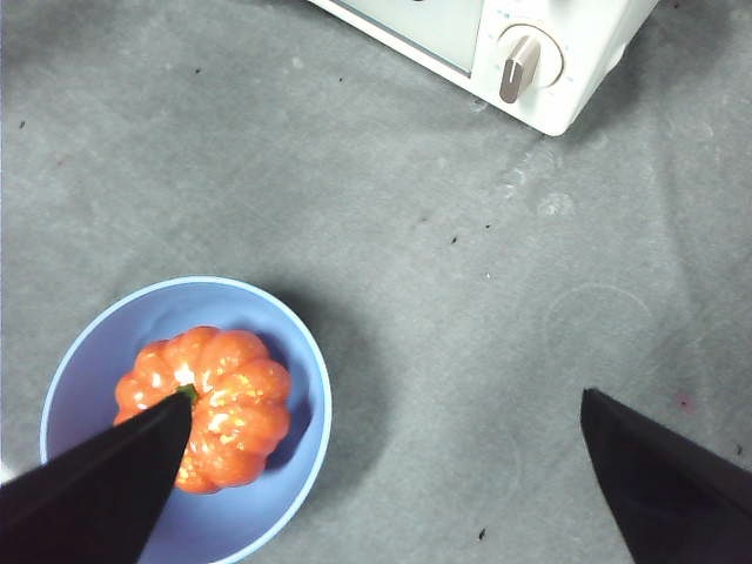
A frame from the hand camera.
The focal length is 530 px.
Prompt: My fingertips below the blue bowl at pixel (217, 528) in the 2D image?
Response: no

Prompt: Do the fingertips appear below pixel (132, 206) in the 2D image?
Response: yes

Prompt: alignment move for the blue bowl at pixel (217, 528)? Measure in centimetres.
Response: left by 8.2, down by 13.4

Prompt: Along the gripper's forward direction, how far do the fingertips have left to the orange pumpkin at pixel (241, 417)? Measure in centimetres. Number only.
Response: 10.0

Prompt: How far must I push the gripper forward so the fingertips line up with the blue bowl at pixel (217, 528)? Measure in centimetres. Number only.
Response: 9.4

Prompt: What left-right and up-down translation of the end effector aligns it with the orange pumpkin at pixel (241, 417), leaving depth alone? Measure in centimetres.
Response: left by 6.7, down by 7.5

